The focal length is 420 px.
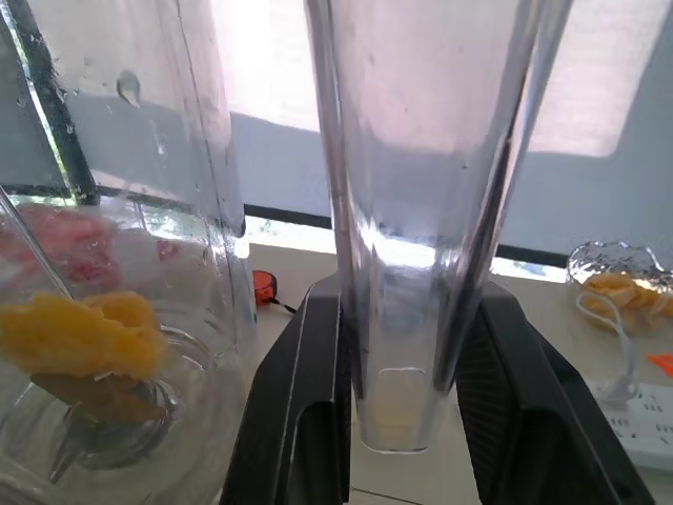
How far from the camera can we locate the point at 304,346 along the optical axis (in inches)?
2.62

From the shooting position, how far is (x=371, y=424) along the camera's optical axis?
0.10m

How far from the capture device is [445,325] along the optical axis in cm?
7.1

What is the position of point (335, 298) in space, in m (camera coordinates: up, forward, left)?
(-0.008, 0.076, -0.001)

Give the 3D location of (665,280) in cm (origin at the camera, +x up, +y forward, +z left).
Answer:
(-3.7, 55.1, -44.9)

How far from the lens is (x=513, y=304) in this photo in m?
0.07

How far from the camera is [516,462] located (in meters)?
0.06

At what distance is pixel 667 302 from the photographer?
0.55 meters

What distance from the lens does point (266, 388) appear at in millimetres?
61

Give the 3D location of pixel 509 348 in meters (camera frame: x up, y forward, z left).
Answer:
(-0.015, 0.064, -0.028)

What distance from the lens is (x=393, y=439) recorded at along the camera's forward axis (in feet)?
0.33

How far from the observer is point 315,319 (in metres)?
0.07
